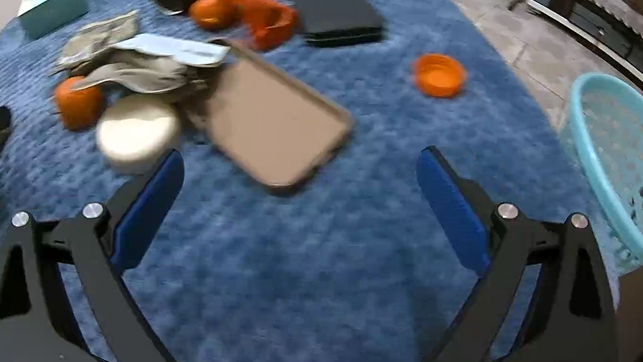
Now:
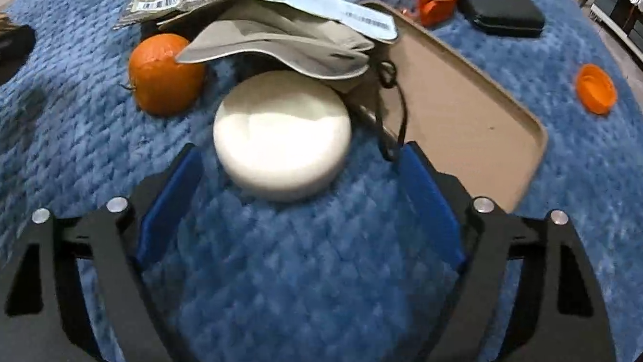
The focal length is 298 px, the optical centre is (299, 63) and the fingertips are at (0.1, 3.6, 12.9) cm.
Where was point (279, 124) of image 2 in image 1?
[131, 125]
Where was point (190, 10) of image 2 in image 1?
[90, 60]
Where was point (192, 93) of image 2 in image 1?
[92, 113]
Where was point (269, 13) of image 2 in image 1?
[128, 57]
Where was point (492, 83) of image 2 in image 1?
[299, 85]
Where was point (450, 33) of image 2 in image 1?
[281, 52]
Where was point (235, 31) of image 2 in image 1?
[110, 69]
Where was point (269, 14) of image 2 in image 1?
[128, 58]
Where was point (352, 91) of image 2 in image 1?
[182, 102]
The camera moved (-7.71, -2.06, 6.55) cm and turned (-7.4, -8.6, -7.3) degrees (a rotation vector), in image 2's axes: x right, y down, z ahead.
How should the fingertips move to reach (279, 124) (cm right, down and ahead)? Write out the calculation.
In image 1: (131, 125)
Lens distortion: too large to triangulate
Estimated depth ≈ 12.0 cm
Right of the camera = (x - centre x) * depth / focal length = (279 - 299) * 12.0 / 298 = -0.8 cm
Down from the camera = (y - centre y) * depth / focal length = (124 - 63) * 12.0 / 298 = 2.5 cm
From the fingertips = (right, down, depth) - fingertips = (-0.8, 2.5, 12.0) - (0.1, 3.6, 12.9) = (-0.9, -1.1, -0.9) cm
Between the fingers? maybe
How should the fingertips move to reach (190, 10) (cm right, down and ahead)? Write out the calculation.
In image 1: (90, 60)
Lens distortion: too large to triangulate
Estimated depth ≈ 16.2 cm
Right of the camera ≈ -6.3 cm
Down from the camera ≈ -3.1 cm
From the fingertips = (right, down, depth) - fingertips = (-6.3, -3.1, 16.2) - (0.1, 3.6, 12.9) = (-6.4, -6.7, 3.3) cm
Between the fingers? no
